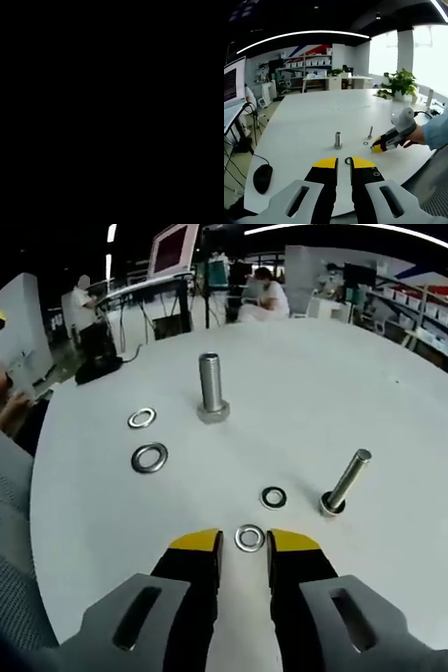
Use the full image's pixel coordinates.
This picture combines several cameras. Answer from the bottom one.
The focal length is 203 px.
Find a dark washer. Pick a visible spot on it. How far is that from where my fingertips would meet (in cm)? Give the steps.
Where the fingertips would meet: at (253, 523), depth ~ 12.8 cm
Dark washer: at (274, 497), depth ~ 14.2 cm
Forward = object depth - fingertip depth = 14.2 - 12.8 = 1.4 cm
Right of the fingertips ~ 1.6 cm
Down from the fingertips ~ -1.4 cm
Distance = sqrt(forward**2 + right**2 + down**2) = sqrt(1.4**2 + 1.6**2 + (-1.4)**2) = 2.5 cm
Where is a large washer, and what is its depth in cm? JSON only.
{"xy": [149, 458], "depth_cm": 17.1}
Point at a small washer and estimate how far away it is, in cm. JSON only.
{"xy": [142, 417], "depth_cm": 21.5}
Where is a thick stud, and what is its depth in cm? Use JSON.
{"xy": [211, 387], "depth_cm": 18.4}
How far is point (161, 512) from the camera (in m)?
0.13
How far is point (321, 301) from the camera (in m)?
2.43
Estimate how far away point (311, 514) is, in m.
0.13
